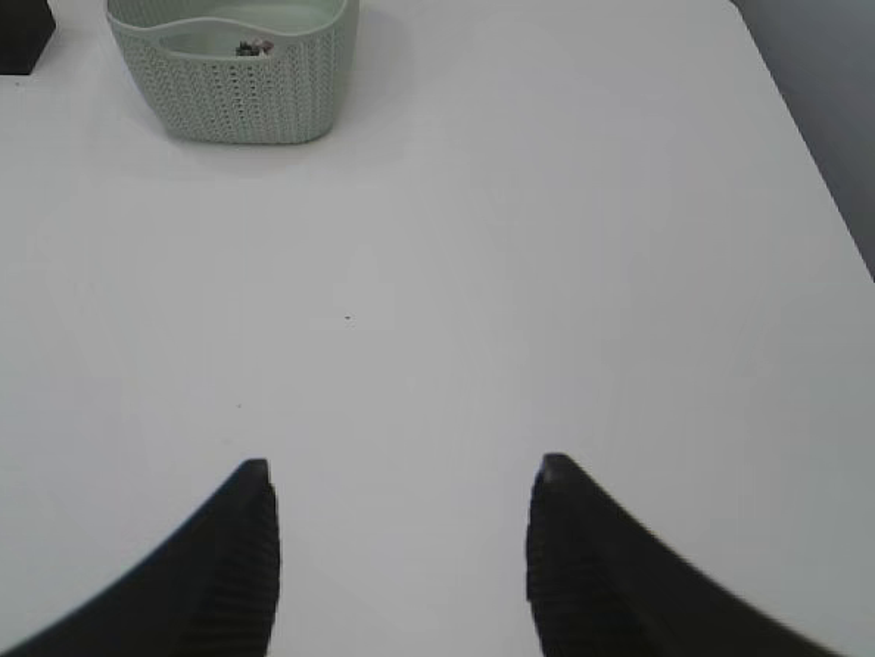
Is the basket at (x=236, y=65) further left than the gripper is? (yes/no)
Yes
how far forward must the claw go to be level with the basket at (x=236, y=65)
Close to 36.9 cm.
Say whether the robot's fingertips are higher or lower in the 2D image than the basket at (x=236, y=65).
In the 2D image, the robot's fingertips appear lower than the basket at (x=236, y=65).
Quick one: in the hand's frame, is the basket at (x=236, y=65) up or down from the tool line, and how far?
That's 3.4 cm up, gripper frame.
